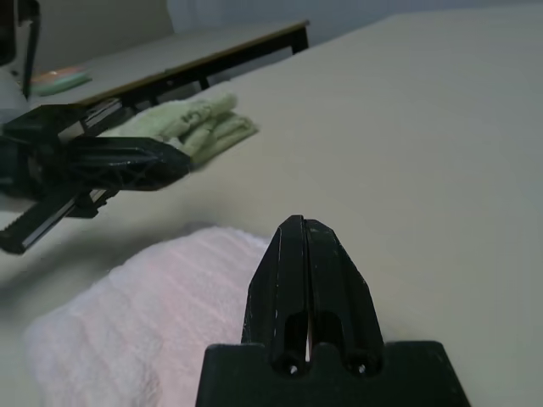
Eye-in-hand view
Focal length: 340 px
camera-nearest of pixel <277, 360> and pixel <142, 18>: pixel <277, 360>
pixel <451, 353> vs pixel <402, 363> nearer: pixel <402, 363>
estimated depth of pixel <480, 71>: 47.0 centimeters
